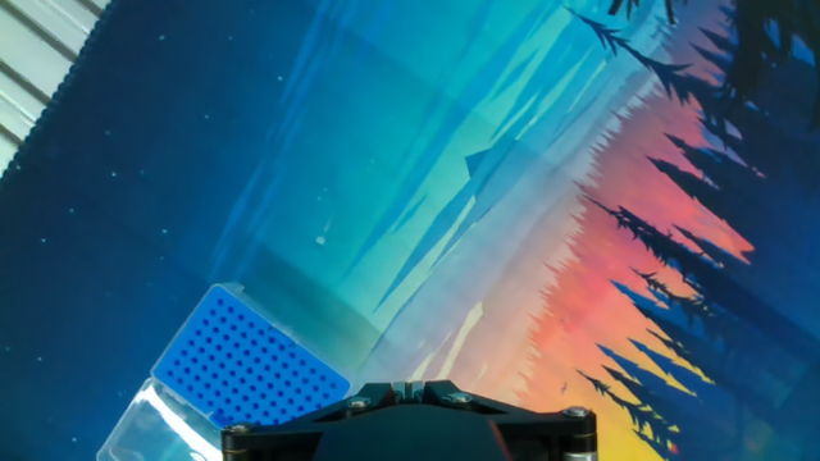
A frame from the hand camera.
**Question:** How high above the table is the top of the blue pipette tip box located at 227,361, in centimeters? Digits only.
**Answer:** 3.4

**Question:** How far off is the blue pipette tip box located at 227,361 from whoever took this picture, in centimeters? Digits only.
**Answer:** 41.5

